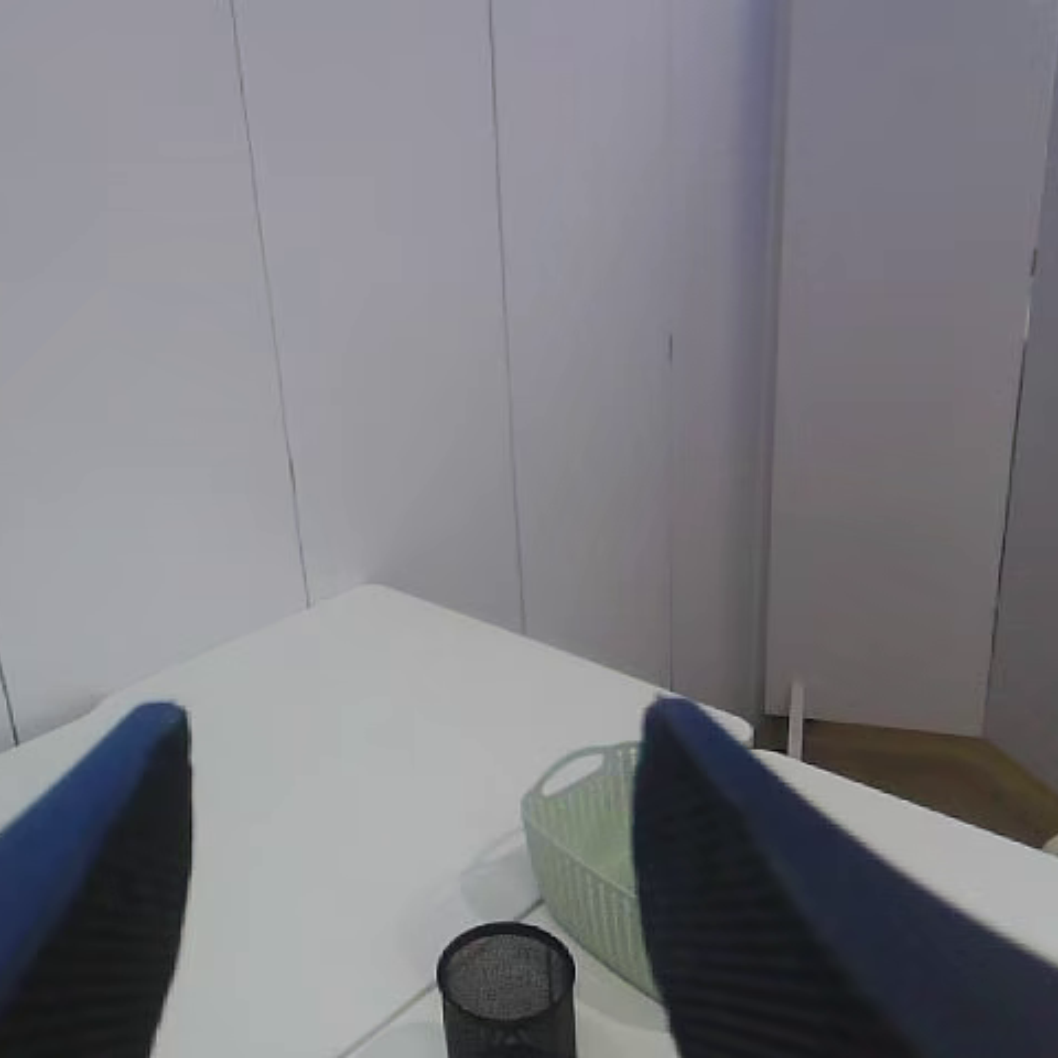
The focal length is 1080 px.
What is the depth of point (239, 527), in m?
1.326
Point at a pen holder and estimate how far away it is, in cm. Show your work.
Position in the image: (505, 999)
Opposite edges: (439, 989), (574, 989)
Size in pixels = 574 - 439 = 135 px
Real size ~ 8.2 cm
Depth = focal length * real size / size in pixels = 1080 * 8.2 / 135 = 65.6 cm
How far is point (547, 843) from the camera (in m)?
0.797
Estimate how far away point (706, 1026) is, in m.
0.097
